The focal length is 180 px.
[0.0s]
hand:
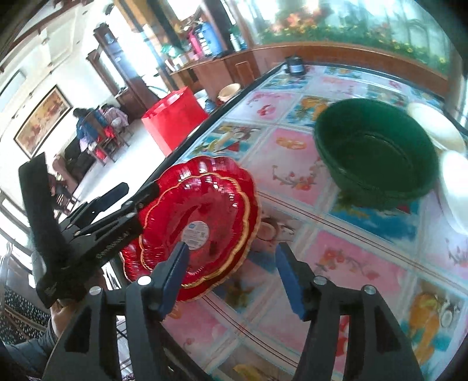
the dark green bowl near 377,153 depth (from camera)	0.196m
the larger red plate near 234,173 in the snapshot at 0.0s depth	0.222m
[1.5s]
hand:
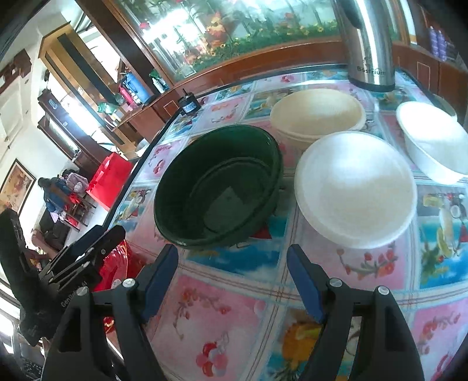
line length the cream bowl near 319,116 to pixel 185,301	0.346m
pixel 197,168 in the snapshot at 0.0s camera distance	0.261m
